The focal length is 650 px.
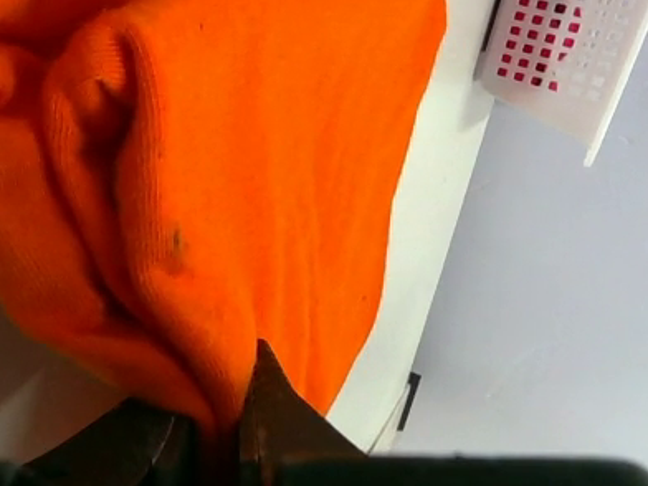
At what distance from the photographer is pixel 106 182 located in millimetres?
96

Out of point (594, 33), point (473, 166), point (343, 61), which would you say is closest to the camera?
point (343, 61)

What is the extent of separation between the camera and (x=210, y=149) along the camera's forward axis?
0.383 ft

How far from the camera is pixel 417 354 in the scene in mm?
907

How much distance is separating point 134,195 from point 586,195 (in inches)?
29.40

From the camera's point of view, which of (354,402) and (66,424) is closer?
(66,424)

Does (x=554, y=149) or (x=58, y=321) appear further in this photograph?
(x=554, y=149)

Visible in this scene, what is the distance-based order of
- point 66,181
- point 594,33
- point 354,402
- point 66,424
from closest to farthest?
point 66,181, point 66,424, point 594,33, point 354,402

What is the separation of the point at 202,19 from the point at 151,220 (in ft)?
0.131

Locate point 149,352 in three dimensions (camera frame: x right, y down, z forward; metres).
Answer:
(-0.027, 0.017, 0.098)

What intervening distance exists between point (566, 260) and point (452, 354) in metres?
0.194

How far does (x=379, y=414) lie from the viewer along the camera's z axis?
0.748 meters

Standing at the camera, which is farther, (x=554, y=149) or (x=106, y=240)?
(x=554, y=149)

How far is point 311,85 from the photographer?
16.9 cm

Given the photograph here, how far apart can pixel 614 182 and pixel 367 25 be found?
643mm

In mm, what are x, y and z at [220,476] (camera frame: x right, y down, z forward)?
(-16, 37, 98)

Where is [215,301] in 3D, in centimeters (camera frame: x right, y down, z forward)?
(-1.8, 1.0, 10.5)

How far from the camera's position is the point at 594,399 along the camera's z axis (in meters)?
0.840

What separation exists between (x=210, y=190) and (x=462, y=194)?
64.8cm

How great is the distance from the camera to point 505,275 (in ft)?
2.721

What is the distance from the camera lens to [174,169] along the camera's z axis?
10.0cm

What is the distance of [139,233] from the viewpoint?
0.313 feet
